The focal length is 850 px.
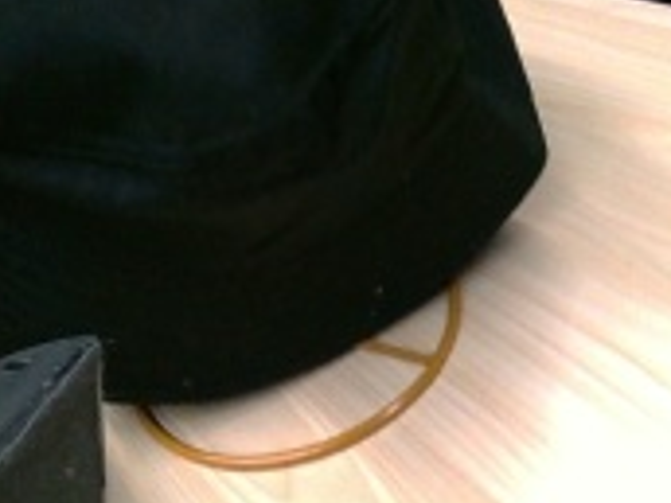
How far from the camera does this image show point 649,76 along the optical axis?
1.534 ft

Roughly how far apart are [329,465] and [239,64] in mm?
169

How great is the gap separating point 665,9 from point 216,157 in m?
0.381

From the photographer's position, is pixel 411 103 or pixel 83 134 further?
pixel 411 103

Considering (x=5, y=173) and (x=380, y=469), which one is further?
(x=380, y=469)

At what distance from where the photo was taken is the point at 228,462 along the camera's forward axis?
342 mm

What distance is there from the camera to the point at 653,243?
371 millimetres

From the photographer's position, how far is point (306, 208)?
271 millimetres

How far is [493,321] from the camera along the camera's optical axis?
0.363 metres

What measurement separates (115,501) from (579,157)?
27.5 centimetres

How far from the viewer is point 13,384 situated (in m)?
0.085

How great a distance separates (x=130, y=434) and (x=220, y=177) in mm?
182

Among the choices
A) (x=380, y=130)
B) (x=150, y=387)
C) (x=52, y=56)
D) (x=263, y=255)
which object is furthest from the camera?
(x=150, y=387)

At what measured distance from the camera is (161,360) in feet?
1.085

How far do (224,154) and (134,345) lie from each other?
11.8 cm

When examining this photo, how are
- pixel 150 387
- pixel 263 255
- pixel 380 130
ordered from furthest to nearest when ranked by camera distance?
pixel 150 387
pixel 263 255
pixel 380 130

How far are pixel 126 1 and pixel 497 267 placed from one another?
221mm

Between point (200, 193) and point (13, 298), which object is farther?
point (13, 298)

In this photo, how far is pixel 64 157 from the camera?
239 millimetres

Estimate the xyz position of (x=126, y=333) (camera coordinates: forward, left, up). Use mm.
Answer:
(317, 79, -31)

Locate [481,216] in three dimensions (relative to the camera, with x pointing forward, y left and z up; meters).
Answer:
(0.355, -0.060, 0.014)

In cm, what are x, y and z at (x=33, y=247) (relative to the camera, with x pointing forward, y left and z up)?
(29.3, 10.5, 0.1)

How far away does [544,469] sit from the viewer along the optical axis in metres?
0.301
